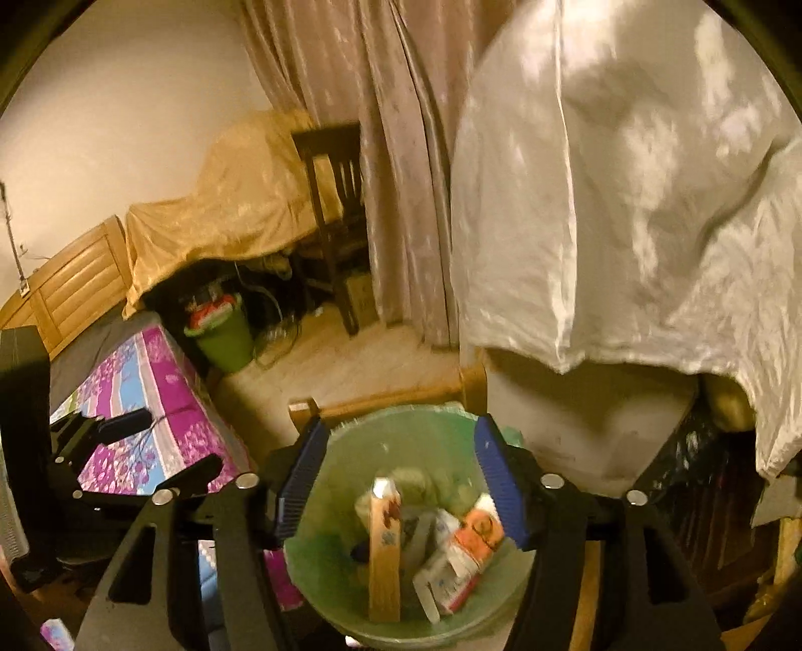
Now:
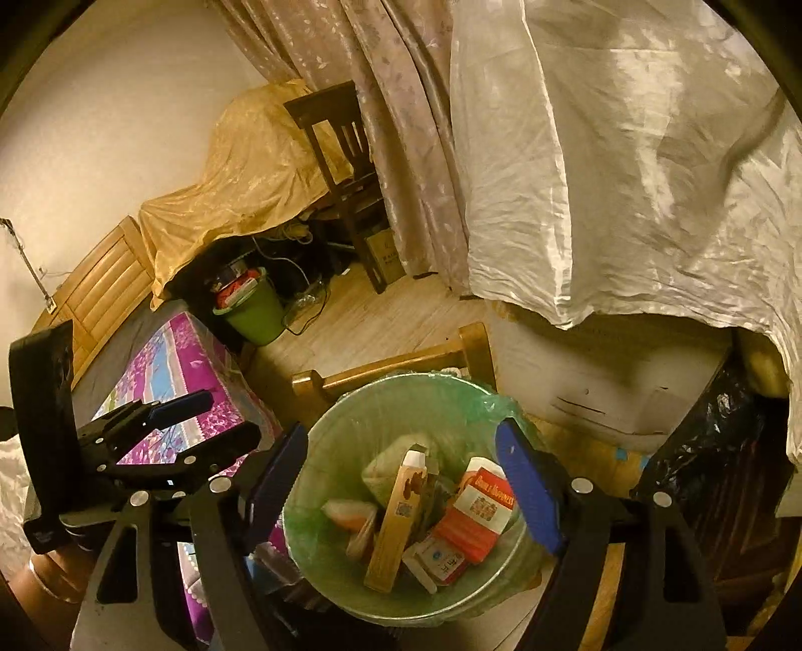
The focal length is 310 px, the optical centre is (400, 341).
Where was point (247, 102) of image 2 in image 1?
[250, 125]
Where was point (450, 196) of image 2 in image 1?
[435, 249]
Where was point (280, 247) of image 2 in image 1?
[258, 278]
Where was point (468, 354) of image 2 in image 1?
[467, 394]
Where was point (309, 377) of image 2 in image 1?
[307, 405]
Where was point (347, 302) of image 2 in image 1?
[318, 342]
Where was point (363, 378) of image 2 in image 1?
[359, 410]
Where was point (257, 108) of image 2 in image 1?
[259, 133]
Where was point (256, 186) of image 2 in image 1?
[245, 211]
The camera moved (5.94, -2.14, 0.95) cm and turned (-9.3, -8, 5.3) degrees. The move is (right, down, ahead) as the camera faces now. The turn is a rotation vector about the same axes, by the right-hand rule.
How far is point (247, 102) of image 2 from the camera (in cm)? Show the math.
Match in image 1: (250, 125)
Lens distortion: too large to triangulate
Depth ≈ 122.9 cm
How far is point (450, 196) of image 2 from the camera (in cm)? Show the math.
Match in image 1: (435, 249)
Lens distortion: too large to triangulate
Depth ≈ 101.1 cm
